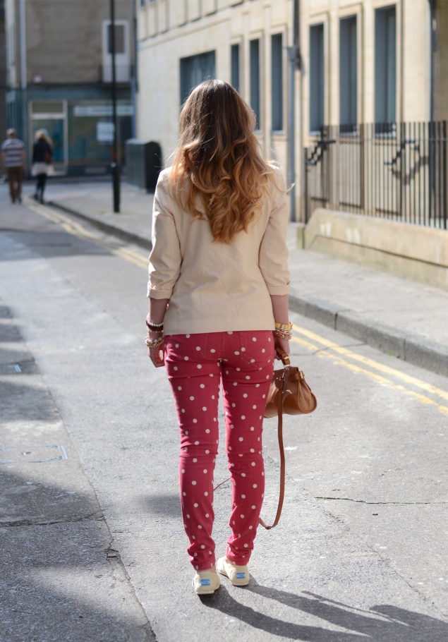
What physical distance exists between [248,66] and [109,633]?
64.1 feet

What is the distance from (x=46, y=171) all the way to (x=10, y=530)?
79.7 ft

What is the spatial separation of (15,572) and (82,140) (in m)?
43.8

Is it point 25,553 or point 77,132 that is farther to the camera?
point 77,132

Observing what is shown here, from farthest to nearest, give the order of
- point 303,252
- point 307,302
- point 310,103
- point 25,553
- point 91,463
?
point 310,103 > point 303,252 > point 307,302 > point 91,463 > point 25,553

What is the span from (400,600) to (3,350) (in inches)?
217

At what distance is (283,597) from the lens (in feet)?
12.1

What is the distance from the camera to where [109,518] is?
452 cm

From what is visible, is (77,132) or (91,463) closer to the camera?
(91,463)

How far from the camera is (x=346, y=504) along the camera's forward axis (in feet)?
15.5

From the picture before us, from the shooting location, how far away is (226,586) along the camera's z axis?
3779 mm

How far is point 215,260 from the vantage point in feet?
11.7

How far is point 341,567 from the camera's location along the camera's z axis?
3938mm

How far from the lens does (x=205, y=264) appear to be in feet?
11.7

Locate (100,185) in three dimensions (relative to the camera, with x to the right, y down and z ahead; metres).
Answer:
(-4.23, -4.63, 35.47)

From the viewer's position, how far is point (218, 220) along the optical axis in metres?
3.47

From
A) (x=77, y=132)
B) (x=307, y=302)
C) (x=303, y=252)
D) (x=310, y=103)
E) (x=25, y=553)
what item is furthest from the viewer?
(x=77, y=132)

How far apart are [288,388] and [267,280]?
41 cm

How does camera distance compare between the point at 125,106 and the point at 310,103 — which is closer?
the point at 310,103

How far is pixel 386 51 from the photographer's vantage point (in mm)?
15555

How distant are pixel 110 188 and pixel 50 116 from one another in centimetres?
1455

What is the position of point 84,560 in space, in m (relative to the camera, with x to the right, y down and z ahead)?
(-0.54, 0.93, 4.04)

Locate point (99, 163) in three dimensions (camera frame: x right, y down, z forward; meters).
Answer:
(-5.61, -7.13, 46.75)
